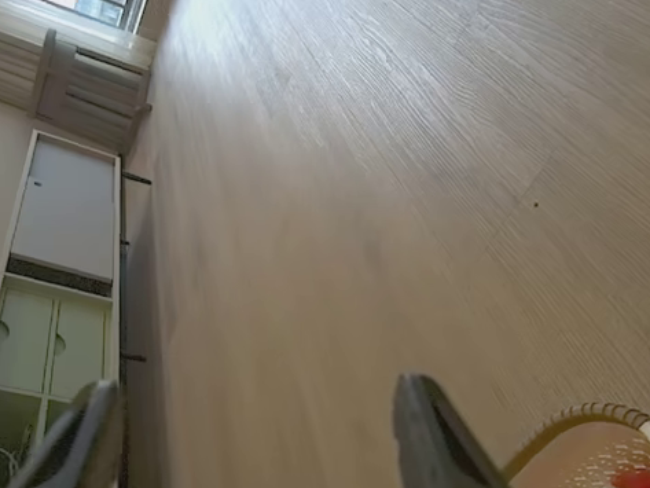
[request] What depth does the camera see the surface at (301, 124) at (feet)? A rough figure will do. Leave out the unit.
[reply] 5
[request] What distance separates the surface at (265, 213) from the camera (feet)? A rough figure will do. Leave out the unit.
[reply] 5
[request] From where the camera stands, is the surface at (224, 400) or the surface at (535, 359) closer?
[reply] surface at (535, 359)
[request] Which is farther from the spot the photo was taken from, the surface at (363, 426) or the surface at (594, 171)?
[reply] surface at (363, 426)
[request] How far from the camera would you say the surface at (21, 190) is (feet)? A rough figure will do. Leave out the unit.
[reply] 7
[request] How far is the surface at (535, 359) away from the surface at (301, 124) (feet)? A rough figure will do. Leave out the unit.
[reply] 3
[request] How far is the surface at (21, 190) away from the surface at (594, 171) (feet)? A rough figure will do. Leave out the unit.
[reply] 7
